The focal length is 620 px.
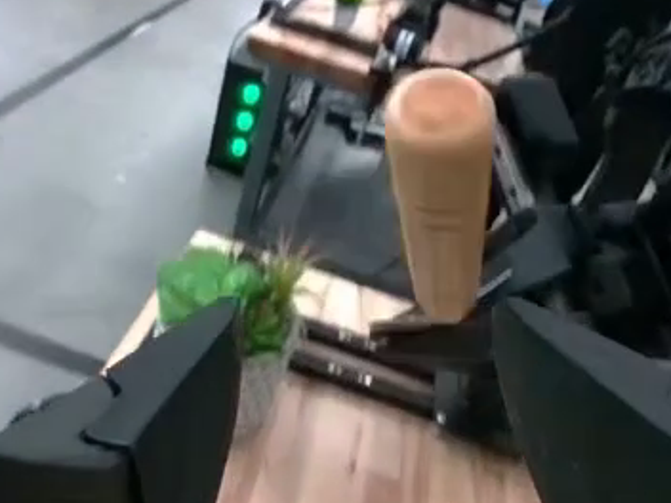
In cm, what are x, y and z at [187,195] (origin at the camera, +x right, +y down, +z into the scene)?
(-58.4, -22.3, 241.0)

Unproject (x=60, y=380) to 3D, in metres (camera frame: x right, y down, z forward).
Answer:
(-0.726, 0.338, 1.606)

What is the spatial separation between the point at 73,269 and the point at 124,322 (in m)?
0.280

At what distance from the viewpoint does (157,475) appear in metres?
0.066

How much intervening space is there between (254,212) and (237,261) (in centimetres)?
142.2

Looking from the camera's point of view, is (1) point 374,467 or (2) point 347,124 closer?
(1) point 374,467

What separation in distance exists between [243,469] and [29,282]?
1.507m

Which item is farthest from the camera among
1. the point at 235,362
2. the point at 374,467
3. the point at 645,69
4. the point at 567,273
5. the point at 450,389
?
the point at 450,389

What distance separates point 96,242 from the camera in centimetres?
205.8

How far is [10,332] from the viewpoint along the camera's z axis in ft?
5.492

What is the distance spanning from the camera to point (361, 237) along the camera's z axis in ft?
7.695

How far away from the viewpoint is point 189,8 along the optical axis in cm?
408.2

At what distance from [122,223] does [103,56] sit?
4.787 feet

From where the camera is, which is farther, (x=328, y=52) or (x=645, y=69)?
(x=328, y=52)

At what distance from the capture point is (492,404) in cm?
69.8

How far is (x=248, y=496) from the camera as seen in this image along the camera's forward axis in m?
0.573

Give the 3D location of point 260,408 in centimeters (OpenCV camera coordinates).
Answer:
(-7.3, 15.0, 59.5)

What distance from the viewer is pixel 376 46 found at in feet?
5.494

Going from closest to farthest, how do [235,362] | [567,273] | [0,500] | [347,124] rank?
[0,500] → [235,362] → [567,273] → [347,124]

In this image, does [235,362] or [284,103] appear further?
[284,103]

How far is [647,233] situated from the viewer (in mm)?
236

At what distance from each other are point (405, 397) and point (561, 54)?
138.1 cm

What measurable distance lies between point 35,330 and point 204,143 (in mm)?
1289
